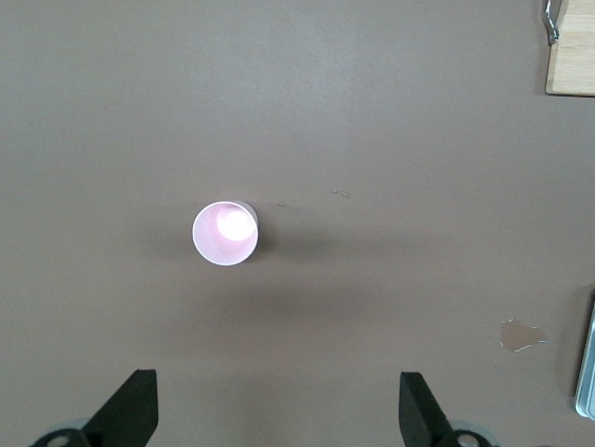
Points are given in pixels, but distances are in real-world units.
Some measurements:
distance from the spot at (190, 173) to the spot at (241, 144) is roughly 7.9 cm
The z-distance from the camera to the spot at (241, 144) is 54.4 cm.
The spot at (116, 433) appears at a camera distance of 11.9 cm.
The camera sees the spot at (190, 173) at a depth of 55.2 cm.
The picture puts the spot at (17, 256) at a depth of 57.8 cm.
The distance separating the spot at (116, 433) and the spot at (17, 256) is roughly 57.0 cm.
The spot at (449, 295) sits 58.0 cm from the camera.
The depth of the spot at (497, 141) is 53.7 cm.
